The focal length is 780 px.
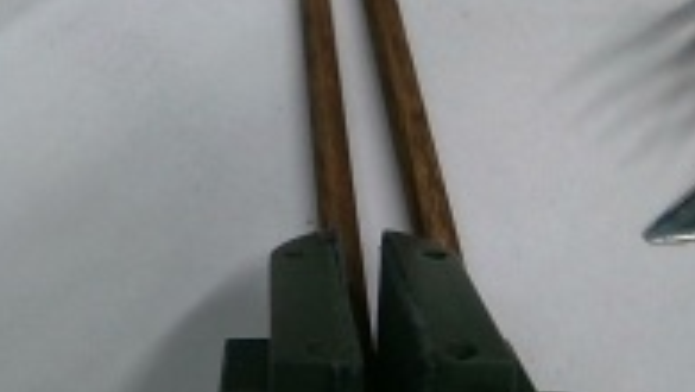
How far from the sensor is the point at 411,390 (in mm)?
79

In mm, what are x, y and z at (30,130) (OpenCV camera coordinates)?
(-52, -11, 124)

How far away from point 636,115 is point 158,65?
84mm

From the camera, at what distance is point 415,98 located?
0.134m

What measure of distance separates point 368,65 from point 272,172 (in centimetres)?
2.8

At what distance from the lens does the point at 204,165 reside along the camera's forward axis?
0.410 ft

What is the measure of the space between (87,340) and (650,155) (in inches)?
3.84

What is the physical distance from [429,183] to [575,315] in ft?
0.100

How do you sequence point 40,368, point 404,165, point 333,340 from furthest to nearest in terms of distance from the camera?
point 404,165 → point 40,368 → point 333,340

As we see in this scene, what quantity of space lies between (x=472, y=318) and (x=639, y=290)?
0.055 m

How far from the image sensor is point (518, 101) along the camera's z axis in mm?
139

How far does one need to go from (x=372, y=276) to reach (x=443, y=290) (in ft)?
0.056

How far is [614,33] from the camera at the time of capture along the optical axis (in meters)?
0.149

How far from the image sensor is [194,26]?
13.8cm

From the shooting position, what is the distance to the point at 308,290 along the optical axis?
0.087 metres

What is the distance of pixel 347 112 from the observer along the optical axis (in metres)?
0.133

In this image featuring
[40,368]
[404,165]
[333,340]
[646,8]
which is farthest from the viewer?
[646,8]

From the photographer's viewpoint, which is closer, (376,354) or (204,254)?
(376,354)

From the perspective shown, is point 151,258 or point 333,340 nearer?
point 333,340

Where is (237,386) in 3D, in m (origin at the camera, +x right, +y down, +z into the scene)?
(-0.012, 0.020, 0.081)

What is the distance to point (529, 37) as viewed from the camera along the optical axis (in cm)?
14.6

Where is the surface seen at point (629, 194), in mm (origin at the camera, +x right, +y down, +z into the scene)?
(47, 0, 133)
